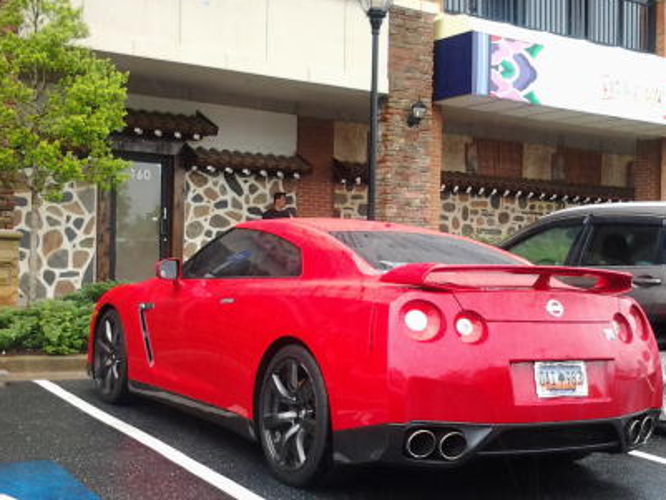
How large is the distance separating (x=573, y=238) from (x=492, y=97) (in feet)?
25.1

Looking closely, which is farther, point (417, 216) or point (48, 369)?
point (417, 216)

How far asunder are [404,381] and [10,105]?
8.55 metres

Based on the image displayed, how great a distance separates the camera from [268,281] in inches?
215

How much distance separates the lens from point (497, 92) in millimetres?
14981

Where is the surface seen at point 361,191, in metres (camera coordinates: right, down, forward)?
(0.53, -1.09, 17.71)

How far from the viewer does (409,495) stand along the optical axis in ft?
16.0

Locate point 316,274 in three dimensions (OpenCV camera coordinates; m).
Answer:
(-0.09, 0.14, 5.13)

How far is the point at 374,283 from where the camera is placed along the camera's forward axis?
15.3 feet

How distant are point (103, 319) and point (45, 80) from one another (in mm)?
4851

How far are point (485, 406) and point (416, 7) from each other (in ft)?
38.8

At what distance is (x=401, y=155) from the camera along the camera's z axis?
49.7ft

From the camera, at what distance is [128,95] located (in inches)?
595

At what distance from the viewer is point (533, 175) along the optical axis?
20.0 metres

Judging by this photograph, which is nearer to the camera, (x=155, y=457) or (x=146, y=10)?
(x=155, y=457)

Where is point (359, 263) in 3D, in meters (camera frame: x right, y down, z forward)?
(0.14, 0.07, 4.95)

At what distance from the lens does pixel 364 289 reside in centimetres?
464

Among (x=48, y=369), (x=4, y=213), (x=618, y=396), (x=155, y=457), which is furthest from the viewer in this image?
(x=4, y=213)

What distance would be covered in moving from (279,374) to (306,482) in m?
0.62

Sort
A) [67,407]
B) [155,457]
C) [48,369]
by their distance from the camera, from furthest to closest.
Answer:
[48,369], [67,407], [155,457]

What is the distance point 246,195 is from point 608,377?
12325mm

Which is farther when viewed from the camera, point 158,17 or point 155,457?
point 158,17

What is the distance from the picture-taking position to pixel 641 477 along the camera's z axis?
5388 millimetres
